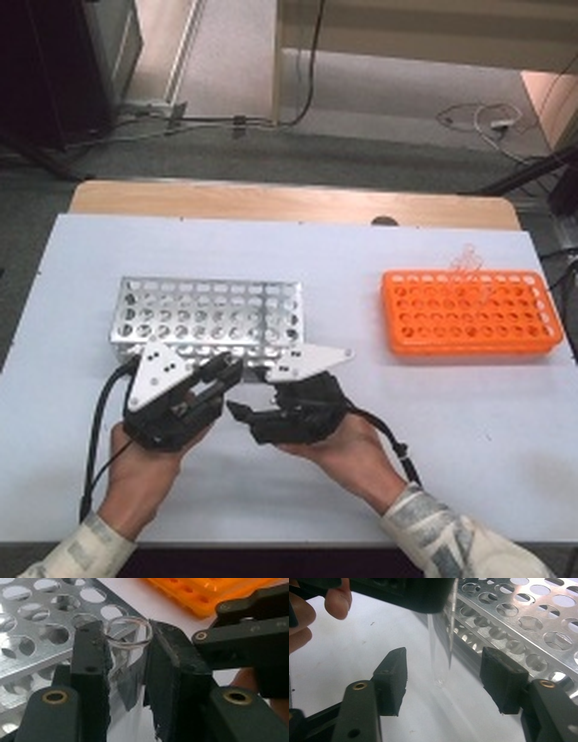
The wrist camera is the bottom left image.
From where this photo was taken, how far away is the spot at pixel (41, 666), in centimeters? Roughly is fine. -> 17
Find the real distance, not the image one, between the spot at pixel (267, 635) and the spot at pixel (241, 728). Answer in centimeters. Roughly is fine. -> 9
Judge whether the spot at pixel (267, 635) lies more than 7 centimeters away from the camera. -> yes
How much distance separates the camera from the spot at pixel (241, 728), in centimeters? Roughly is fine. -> 7
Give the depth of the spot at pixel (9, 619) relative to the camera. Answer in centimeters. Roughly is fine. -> 18
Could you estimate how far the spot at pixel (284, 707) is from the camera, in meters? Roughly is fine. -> 0.17
